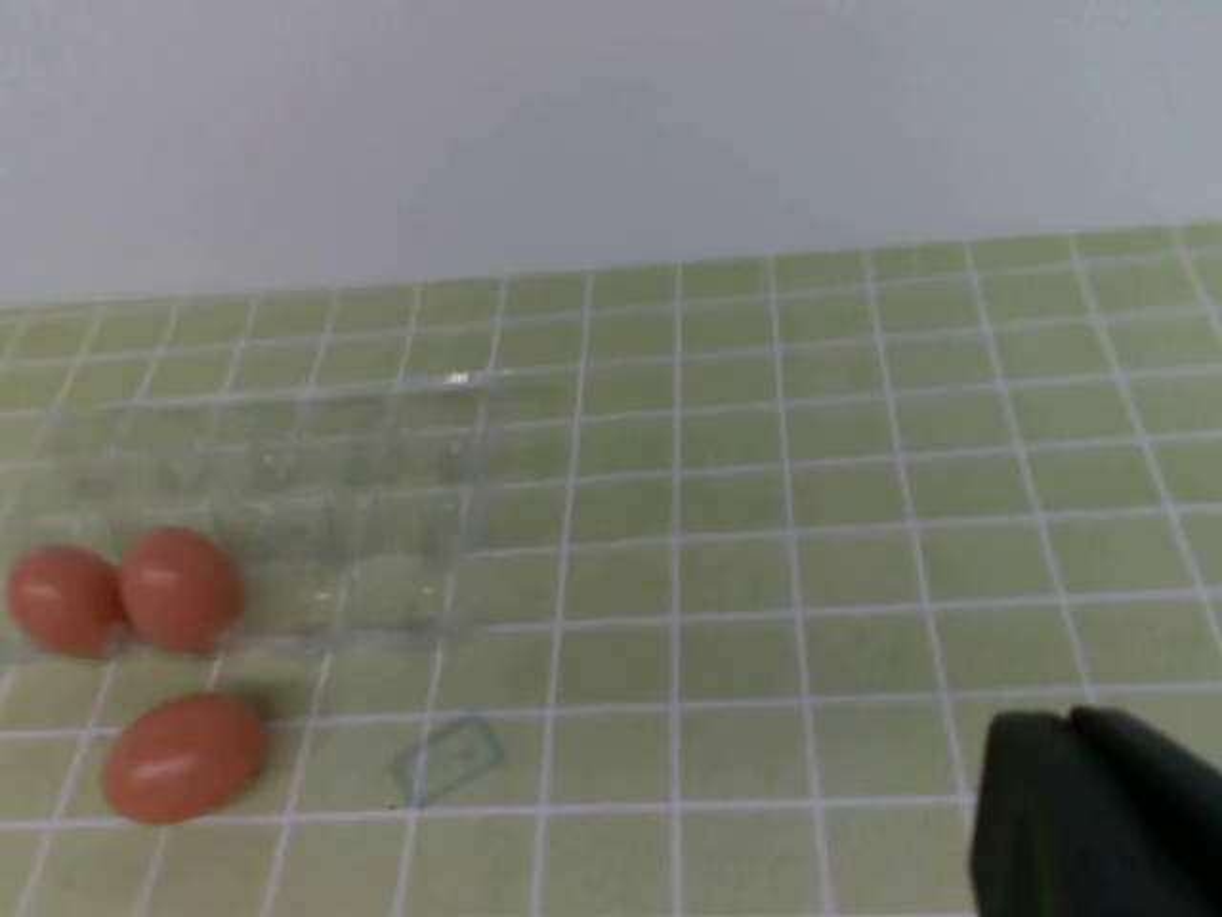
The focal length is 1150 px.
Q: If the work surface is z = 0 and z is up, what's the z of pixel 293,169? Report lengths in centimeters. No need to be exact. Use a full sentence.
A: Relative to the work surface, the height of pixel 293,169 is 7 cm.
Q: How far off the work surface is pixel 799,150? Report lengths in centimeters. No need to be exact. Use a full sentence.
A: Measured up from the work surface, pixel 799,150 is at 6 cm.
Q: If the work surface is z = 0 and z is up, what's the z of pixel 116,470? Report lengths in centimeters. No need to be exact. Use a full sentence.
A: Pixel 116,470 is 0 cm above the work surface.
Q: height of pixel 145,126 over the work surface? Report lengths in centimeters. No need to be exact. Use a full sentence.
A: Pixel 145,126 is 10 cm above the work surface.
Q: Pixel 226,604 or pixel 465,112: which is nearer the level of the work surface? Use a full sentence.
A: Of pixel 226,604 and pixel 465,112, pixel 226,604 is lower.
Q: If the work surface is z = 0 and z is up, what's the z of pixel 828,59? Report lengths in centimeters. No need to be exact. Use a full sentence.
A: Relative to the work surface, the height of pixel 828,59 is 10 cm.
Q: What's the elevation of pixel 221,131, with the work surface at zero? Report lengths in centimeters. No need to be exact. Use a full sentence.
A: Measured up from the work surface, pixel 221,131 is at 10 cm.
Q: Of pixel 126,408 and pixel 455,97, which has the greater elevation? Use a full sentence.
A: The one that's higher is pixel 455,97.
